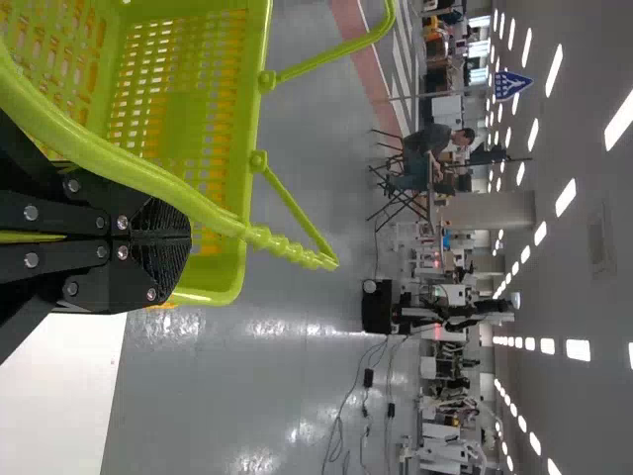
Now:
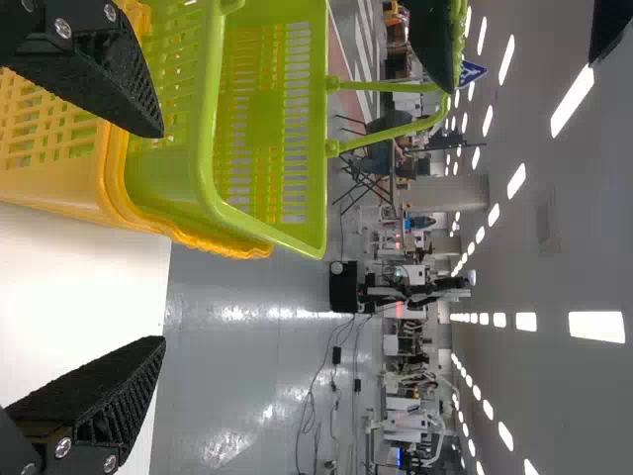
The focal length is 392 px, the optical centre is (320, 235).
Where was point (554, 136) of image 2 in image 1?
[608, 149]
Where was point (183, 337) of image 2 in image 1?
[201, 356]
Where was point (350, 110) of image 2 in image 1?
[387, 124]
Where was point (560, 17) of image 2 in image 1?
[615, 21]
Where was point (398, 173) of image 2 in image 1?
[436, 189]
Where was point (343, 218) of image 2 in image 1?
[378, 235]
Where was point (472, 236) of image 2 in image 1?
[516, 255]
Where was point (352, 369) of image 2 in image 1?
[385, 392]
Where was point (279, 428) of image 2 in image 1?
[304, 456]
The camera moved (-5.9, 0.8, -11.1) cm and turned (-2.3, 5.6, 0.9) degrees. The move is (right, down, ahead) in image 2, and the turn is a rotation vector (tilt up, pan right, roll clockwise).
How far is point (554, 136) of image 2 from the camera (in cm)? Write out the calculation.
Same point in image 1: (608, 149)
Lens distortion: small
Without the rotation = (608, 149) rotated by (2.3, -5.6, -0.9) degrees = (554, 134)
Shift in y = 134 - 136 = -2 px, too small to triangulate
Depth by eye: about 470.1 cm
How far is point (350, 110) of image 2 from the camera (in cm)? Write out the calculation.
Same point in image 1: (387, 124)
Lens distortion: small
Without the rotation = (387, 124) rotated by (2.3, -5.6, -0.9) degrees = (347, 107)
Shift in x = 347 - 350 = -3 px, too small to triangulate
Depth by eye: about 585.9 cm
